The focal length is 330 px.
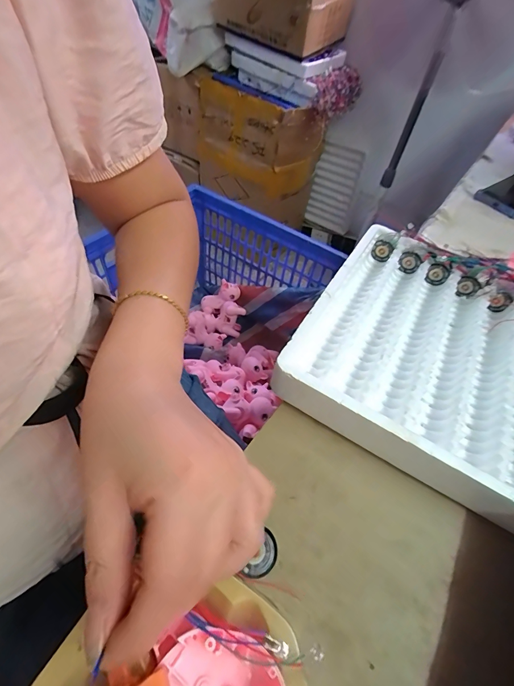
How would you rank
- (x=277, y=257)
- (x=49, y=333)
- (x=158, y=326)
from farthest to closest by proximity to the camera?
(x=277, y=257) > (x=158, y=326) > (x=49, y=333)

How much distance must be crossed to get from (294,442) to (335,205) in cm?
152.9

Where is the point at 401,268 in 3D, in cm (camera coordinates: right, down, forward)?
(16.9, -8.7, 38.6)

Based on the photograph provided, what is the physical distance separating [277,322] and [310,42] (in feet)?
2.825

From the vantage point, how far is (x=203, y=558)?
0.128m

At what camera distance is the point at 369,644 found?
0.187 metres

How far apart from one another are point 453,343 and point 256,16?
1.222 meters

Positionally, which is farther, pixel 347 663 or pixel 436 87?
pixel 436 87

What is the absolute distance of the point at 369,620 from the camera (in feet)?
0.631

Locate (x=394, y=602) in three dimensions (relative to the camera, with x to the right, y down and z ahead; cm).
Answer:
(8.3, 15.6, 19.8)

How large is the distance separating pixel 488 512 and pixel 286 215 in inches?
51.48

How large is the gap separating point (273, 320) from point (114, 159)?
3.235 feet

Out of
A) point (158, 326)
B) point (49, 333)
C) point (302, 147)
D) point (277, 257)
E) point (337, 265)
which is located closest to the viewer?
point (49, 333)

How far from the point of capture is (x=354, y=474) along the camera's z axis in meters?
0.245

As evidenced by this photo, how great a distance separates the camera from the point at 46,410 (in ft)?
0.734

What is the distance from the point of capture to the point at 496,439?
0.239m

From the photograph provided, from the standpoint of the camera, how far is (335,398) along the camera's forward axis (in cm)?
23.3

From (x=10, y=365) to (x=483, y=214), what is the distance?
0.671 meters

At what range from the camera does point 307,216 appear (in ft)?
5.684

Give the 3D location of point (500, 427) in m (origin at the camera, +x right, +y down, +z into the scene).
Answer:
(0.181, 0.063, 0.246)

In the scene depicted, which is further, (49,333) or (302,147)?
(302,147)

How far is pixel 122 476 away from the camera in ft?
0.433
